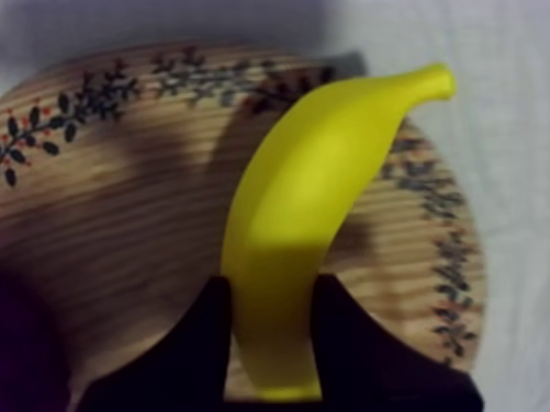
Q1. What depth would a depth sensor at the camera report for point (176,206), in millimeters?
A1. 186

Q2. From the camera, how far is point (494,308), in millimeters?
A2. 239

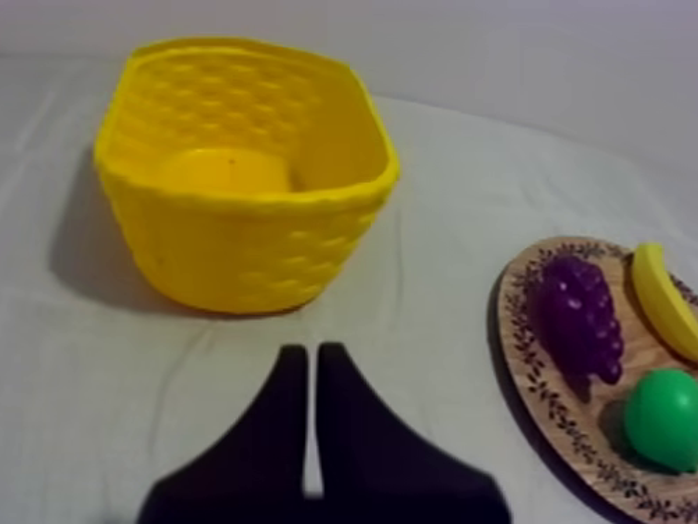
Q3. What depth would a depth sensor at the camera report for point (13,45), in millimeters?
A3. 584

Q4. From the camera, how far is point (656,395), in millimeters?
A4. 339

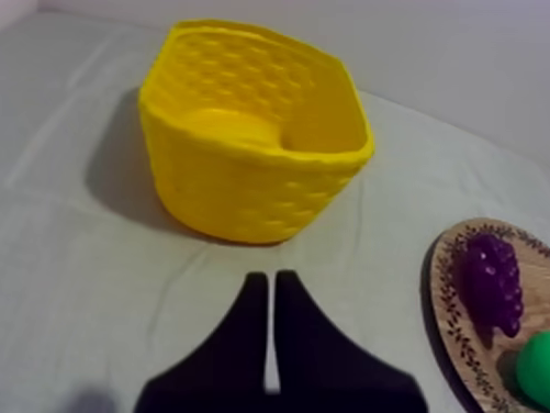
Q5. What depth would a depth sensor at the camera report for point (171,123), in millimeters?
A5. 285

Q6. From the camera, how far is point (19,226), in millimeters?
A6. 319

